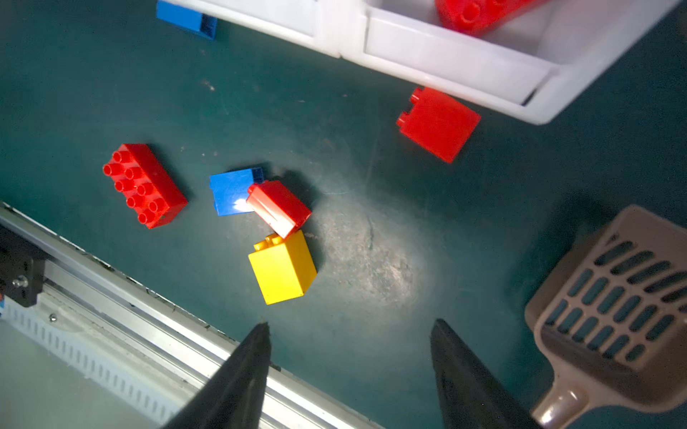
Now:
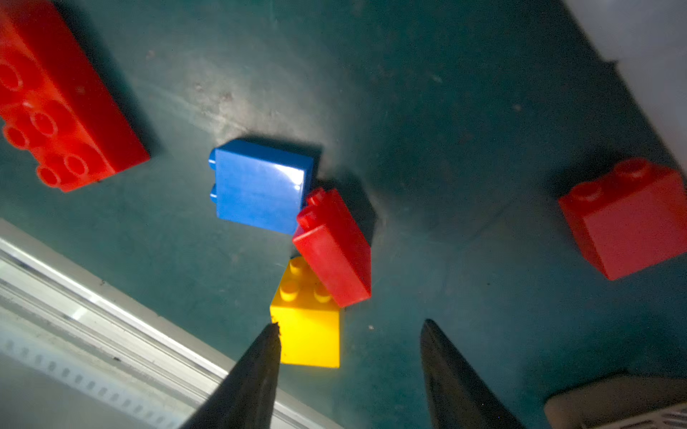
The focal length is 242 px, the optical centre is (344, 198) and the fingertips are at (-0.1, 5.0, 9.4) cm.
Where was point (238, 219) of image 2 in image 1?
[228, 212]
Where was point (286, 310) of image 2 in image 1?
[257, 253]
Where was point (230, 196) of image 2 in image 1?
[221, 199]
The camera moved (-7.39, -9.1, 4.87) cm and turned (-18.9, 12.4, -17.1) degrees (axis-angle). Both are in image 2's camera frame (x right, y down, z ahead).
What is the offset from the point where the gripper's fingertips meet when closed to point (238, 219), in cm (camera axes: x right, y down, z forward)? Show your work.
Match in image 1: (228, 212)
Lens distortion: small
Without the rotation = (228, 212) rotated by (18.9, -12.4, 17.1) degrees = (159, 75)
Disparity in y = 75 - 219 = -144 px
Pixels from centre = 75 - 198 = -123 px
Depth = (focal length * move down - pixels from centre * move ahead) / disparity = (242 * (-9.1) - (-123) * 4.87) / (-144) = (-2202.2 - (-599.01)) / (-144) = -1603.19 / (-144) = 11.1 cm
Right of the camera = (x - centre x) * depth / focal length = (238 - 344) * 11.1 / 242 = -4.9 cm
Down from the camera = (y - centre y) * depth / focal length = (219 - 198) * 11.1 / 242 = 1.0 cm
Offset = (right, down, depth) - fingertips = (-4.9, 1.0, 11.1) - (-0.1, 5.0, 9.4) = (-4.8, -4.0, 1.7) cm
Would closing now pinch that exact spot? no
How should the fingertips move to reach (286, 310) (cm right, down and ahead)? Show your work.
Match in image 1: (257, 253)
Lens distortion: small
Without the rotation = (257, 253) rotated by (18.9, -12.4, 17.1) degrees = (191, 135)
Disparity in y = 135 - 310 = -175 px
Pixels from centre = 135 - 198 = -63 px
Depth = (focal length * move down - pixels from centre * move ahead) / disparity = (242 * (-9.1) - (-63) * 4.87) / (-175) = (-2202.2 - (-306.81)) / (-175) = -1895.39 / (-175) = 10.8 cm
Right of the camera: about -2.6 cm
Down from the camera: about 4.7 cm
Offset = (right, down, depth) - fingertips = (-2.6, 4.7, 10.8) - (-0.1, 5.0, 9.4) = (-2.5, -0.3, 1.4) cm
Would closing now pinch that exact spot? maybe
